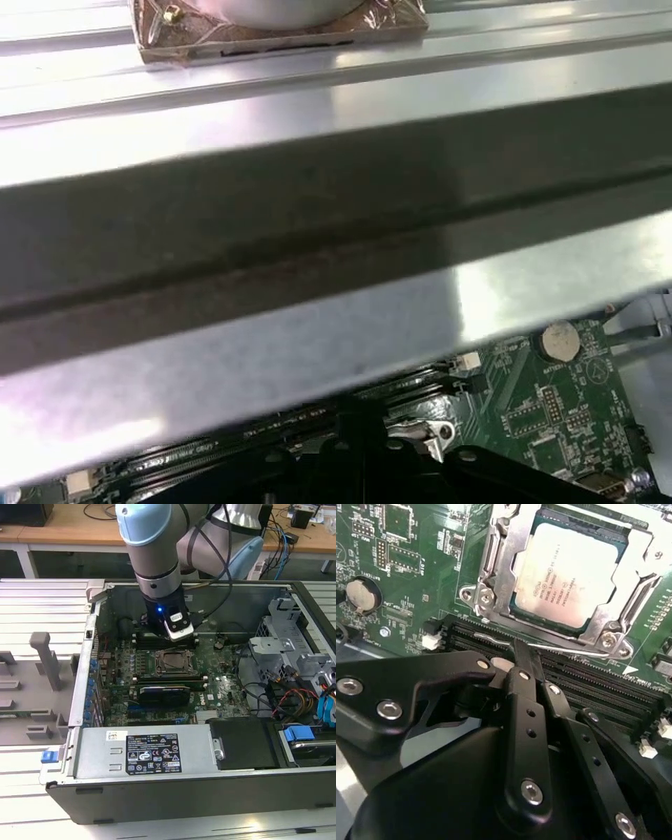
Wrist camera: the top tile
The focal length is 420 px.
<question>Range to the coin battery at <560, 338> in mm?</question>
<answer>It's 194 mm away.</answer>
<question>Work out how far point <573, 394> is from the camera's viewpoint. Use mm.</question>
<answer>It's about 197 mm away.</answer>
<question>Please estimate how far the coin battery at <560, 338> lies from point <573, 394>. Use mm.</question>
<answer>Estimated: 28 mm.</answer>
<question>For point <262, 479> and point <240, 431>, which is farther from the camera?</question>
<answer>Point <240, 431> is further away.</answer>
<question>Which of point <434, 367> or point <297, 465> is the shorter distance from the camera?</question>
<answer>Closer: point <297, 465></answer>
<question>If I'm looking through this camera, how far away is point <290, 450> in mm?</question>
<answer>The camera is 168 mm from point <290, 450>.</answer>
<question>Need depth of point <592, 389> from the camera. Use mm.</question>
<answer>199 mm from the camera.</answer>
